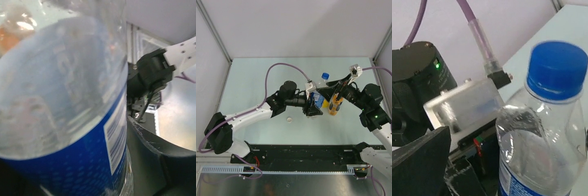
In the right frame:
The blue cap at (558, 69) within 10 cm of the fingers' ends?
Yes.

